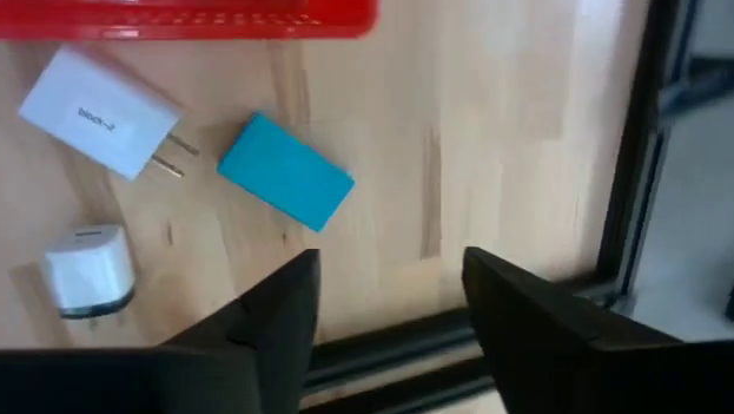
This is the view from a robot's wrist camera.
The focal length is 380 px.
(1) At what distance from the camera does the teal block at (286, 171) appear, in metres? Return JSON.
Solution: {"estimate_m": 0.196}
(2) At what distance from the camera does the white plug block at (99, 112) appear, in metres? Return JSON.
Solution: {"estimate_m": 0.153}
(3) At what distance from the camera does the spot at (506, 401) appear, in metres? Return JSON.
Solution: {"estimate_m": 0.085}
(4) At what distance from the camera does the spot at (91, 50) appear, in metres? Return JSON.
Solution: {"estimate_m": 0.160}
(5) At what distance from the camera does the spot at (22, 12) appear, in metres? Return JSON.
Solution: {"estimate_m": 0.127}
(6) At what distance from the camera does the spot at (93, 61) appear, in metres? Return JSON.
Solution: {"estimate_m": 0.149}
